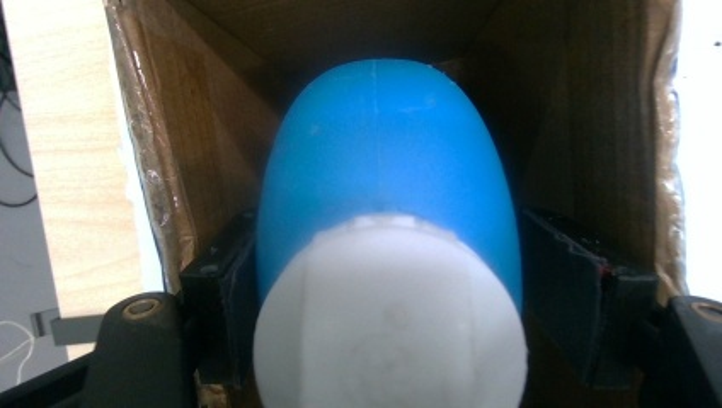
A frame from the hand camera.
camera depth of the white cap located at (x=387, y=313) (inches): 2.1
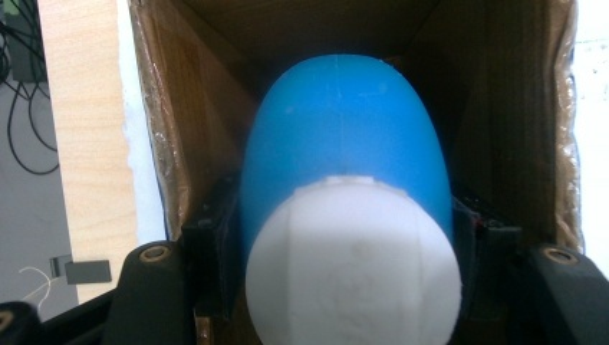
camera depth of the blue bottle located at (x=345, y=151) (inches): 2.8
